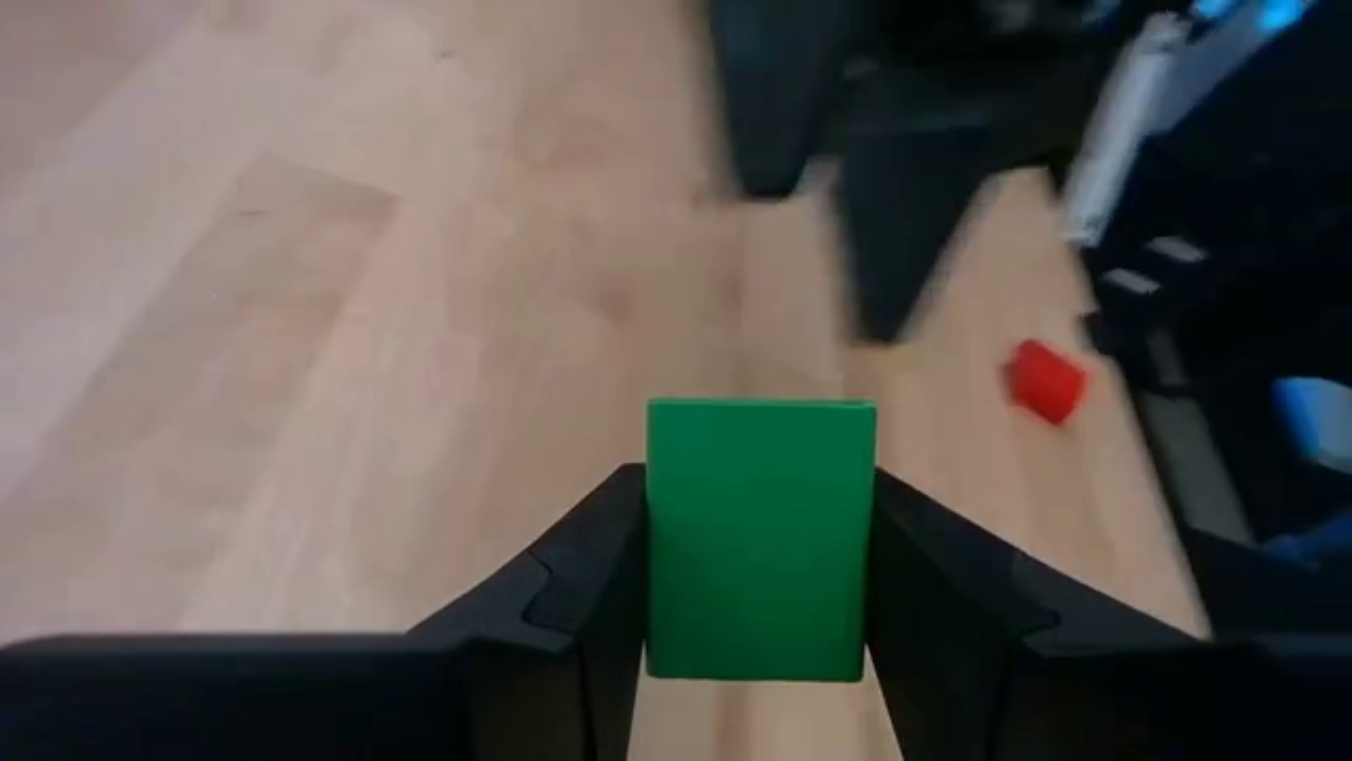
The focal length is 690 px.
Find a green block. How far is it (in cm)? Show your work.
Position in the image: (759, 537)
Edge pixels: (757, 679), (761, 400)
Apparent size = √((761 - 757)² + (679 - 400)²) = 279 px
Real size ≈ 3.8 cm
Distance from the camera = focal length × real size / apparent size = 690 × 3.8 / 279 = 9.4 cm
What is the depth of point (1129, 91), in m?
0.459
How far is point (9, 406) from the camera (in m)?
0.169
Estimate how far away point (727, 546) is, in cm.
9.0
